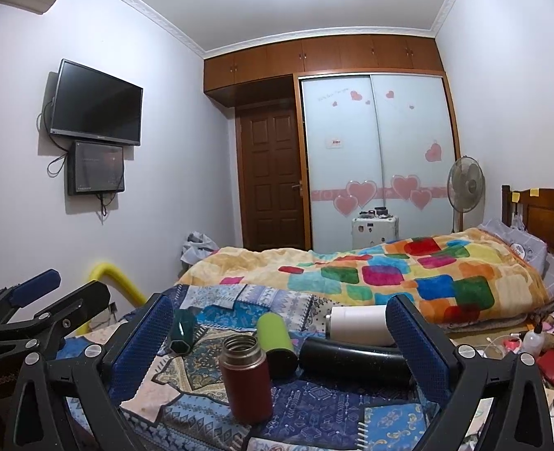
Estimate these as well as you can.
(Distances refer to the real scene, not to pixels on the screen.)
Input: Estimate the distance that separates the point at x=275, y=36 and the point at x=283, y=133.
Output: 116.8 cm
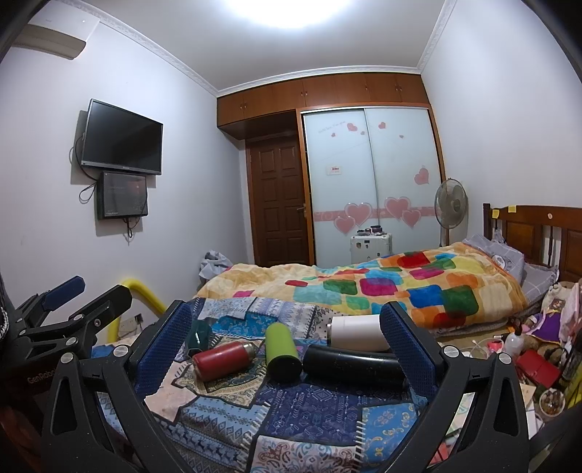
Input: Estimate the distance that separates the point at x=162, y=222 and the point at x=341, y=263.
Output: 173.8 cm
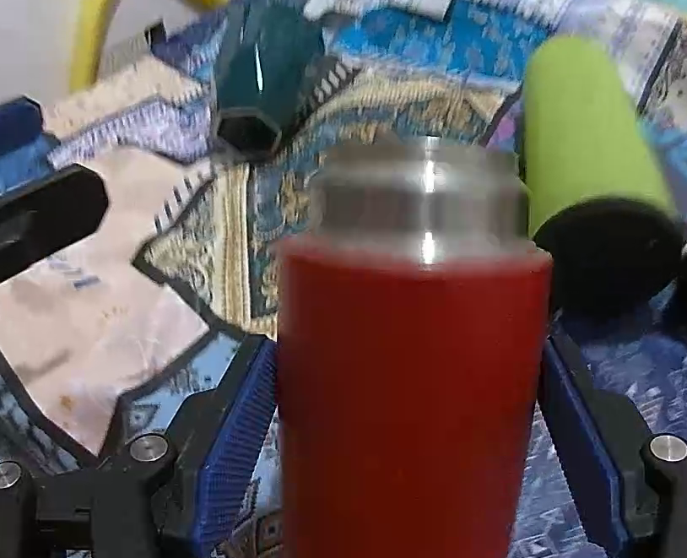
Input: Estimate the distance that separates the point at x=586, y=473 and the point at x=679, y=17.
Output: 52.9 cm
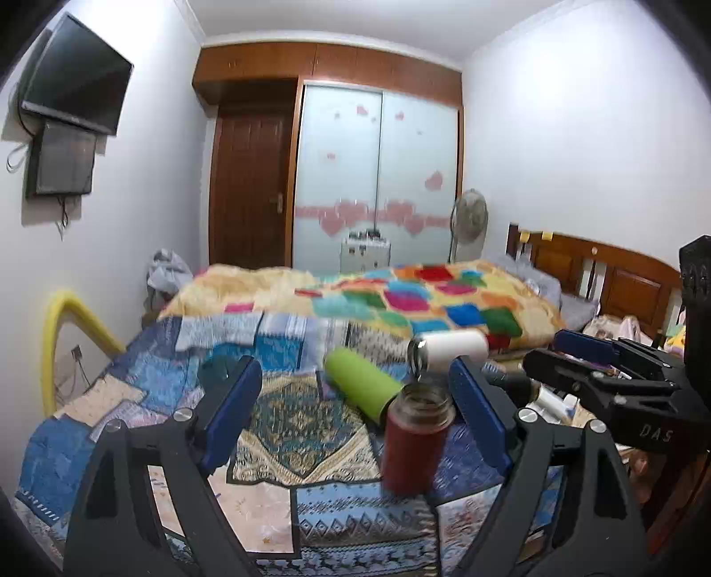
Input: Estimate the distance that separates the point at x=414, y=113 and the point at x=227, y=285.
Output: 218.2 cm
